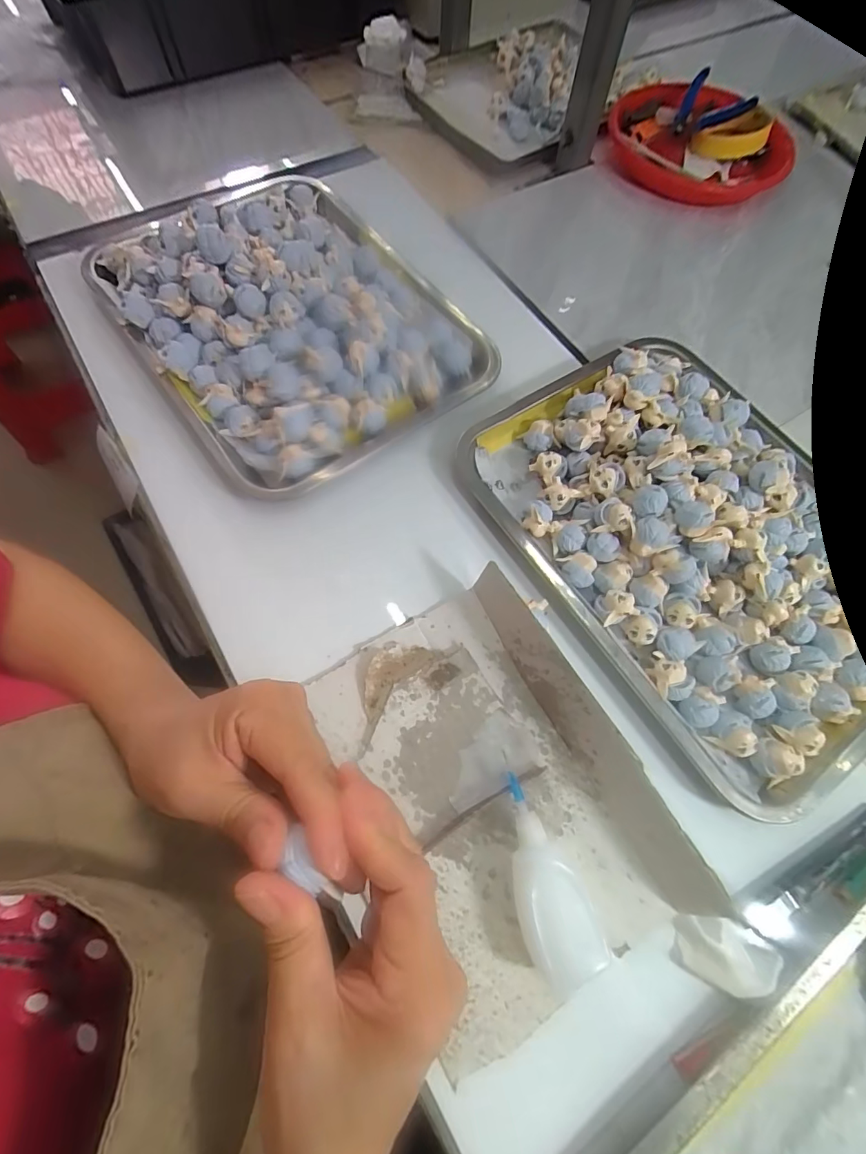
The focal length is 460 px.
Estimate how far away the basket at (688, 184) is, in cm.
59.2
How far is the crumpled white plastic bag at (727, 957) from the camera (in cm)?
26.5
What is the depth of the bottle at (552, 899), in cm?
27.1
